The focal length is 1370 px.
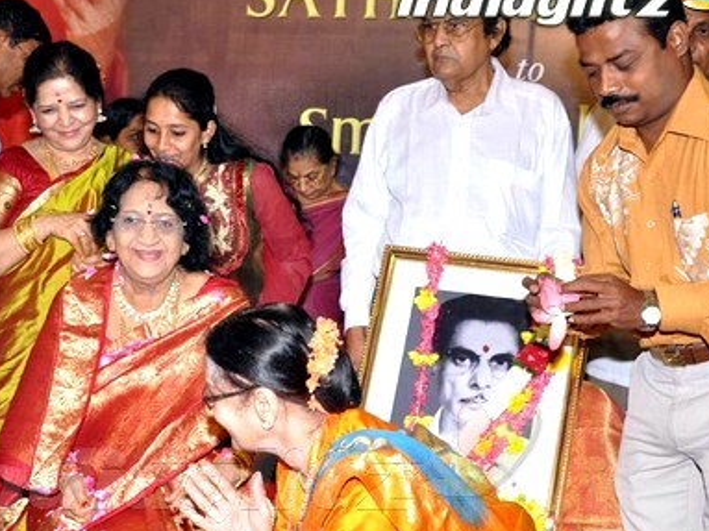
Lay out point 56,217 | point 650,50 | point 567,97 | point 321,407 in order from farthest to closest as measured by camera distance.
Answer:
point 567,97
point 56,217
point 650,50
point 321,407

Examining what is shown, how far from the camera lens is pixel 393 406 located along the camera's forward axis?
3.60 metres

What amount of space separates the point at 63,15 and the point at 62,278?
4.25 feet

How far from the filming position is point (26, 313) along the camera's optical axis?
381cm

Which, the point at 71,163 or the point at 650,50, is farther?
the point at 71,163

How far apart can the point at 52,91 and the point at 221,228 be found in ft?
1.98

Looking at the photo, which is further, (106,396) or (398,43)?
(398,43)

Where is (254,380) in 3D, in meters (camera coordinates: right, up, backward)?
(-0.19, -0.22, -2.57)

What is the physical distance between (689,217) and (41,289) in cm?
177

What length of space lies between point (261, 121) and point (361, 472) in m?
2.27

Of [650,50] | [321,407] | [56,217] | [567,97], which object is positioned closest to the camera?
[321,407]

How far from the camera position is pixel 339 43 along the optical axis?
4.48m

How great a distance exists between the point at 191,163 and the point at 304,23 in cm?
88

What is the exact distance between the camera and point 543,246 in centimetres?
383

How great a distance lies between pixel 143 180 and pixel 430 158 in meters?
0.87

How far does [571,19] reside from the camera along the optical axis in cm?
316

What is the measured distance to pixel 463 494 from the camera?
2.57 meters

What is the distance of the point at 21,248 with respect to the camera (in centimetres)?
374

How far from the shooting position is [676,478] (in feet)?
10.6

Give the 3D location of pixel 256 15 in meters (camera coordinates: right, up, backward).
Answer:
(-0.33, 0.83, -4.55)

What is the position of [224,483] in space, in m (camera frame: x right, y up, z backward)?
(-0.23, -0.39, -2.44)

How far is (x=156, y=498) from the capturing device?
3.36 metres

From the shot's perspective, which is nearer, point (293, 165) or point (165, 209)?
point (165, 209)
